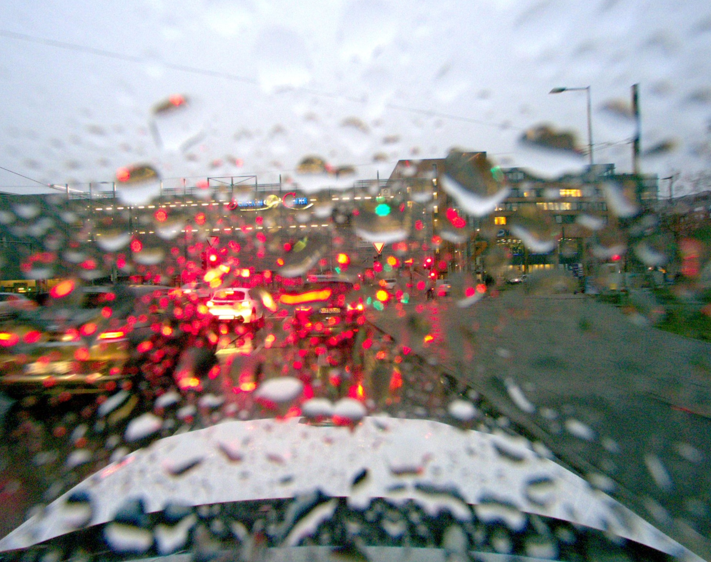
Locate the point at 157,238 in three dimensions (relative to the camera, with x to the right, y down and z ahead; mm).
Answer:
(-43554, -9285, 73106)

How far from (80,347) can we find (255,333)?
8061 millimetres

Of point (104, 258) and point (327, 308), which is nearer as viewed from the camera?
point (327, 308)

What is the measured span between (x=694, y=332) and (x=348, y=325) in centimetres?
734

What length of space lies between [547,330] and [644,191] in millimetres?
10414

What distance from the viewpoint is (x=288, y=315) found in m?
8.12

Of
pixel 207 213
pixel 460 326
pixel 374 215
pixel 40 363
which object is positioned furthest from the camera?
pixel 374 215

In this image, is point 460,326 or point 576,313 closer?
point 460,326

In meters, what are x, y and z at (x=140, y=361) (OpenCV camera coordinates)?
(-2.78, 1.02, 4.26)

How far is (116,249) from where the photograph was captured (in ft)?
239

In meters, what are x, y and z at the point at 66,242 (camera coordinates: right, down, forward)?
(-63.50, -8.41, 71.25)

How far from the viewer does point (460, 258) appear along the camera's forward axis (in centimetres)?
5948

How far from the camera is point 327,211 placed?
21.4 metres

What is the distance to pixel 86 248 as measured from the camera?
7139 centimetres

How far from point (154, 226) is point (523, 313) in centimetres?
7910

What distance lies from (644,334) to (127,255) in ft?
283

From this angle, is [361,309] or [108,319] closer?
[108,319]

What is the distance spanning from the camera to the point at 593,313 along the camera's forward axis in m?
12.2

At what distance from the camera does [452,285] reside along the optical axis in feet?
113

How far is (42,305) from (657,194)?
74.2 ft

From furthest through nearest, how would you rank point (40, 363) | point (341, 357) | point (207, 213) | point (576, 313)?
point (207, 213) > point (576, 313) > point (341, 357) > point (40, 363)

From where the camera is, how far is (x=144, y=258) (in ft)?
238

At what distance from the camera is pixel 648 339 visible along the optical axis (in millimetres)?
7730
